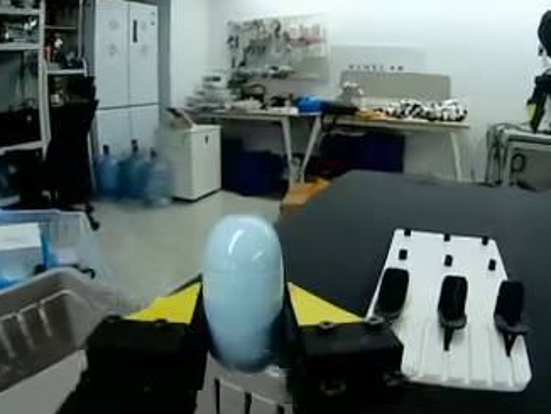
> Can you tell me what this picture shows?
It shows a workshop seen from behind a black and yellow gripper, with a dark table to the right, plastic bins to the left, and workbenches and storage along the back wall.
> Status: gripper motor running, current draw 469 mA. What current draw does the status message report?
469 mA
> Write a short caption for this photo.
A gripper holds a pale blue rounded object in a cluttered workshop.
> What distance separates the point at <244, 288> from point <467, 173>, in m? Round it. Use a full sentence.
The Euclidean distance from the point at <244, 288> to point <467, 173> measures 3.3 metres.
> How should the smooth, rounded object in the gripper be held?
Gently but firmly around its sides, so it doesn't slip.
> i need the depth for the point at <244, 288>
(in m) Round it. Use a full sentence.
The point at <244, 288> appears at a camera distance of 0.1 metres.
